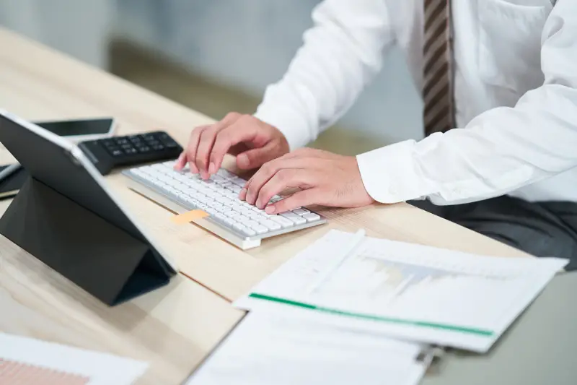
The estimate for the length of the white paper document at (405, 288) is 31.1cm.
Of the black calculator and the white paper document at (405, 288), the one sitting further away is the black calculator.
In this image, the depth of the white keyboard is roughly 110.3cm.
